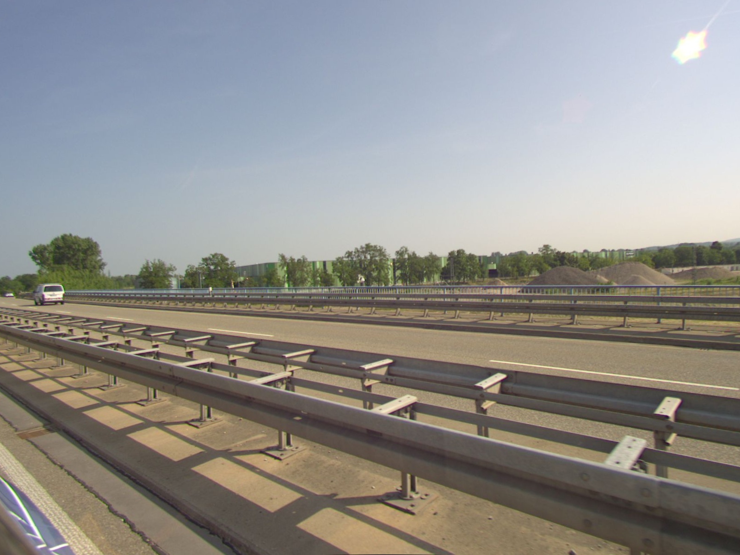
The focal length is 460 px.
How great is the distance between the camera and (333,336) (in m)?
13.9

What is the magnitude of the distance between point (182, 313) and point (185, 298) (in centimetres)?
346

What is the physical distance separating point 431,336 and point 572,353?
4.35 metres

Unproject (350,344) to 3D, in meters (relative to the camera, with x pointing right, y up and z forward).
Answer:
(-0.51, -1.70, 12.16)

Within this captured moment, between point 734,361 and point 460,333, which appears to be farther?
point 460,333

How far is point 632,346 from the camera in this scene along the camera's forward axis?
33.9 ft

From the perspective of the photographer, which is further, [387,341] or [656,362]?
[387,341]

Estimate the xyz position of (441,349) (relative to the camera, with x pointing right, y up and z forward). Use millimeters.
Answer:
(1695, -1654, 10854)

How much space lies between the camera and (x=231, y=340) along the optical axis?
13.7 metres

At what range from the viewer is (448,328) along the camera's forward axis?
582 inches

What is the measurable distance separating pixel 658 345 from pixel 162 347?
12.2 meters

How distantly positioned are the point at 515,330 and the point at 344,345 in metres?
5.06

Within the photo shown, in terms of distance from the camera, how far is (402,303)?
17.0 meters

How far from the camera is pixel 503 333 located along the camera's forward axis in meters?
13.3

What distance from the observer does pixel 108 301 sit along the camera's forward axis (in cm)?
4169

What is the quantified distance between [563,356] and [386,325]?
778 centimetres

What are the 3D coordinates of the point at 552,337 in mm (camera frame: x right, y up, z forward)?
(4860, -1561, 12099)

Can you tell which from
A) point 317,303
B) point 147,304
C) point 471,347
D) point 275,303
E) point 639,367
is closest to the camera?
point 639,367

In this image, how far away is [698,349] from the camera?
9613 millimetres

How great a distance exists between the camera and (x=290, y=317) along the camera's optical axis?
20675 millimetres

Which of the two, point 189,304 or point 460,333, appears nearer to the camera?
point 460,333

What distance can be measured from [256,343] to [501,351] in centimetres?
662

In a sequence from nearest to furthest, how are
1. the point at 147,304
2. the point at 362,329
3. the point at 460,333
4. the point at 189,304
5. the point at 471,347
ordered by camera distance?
the point at 471,347 < the point at 460,333 < the point at 362,329 < the point at 189,304 < the point at 147,304
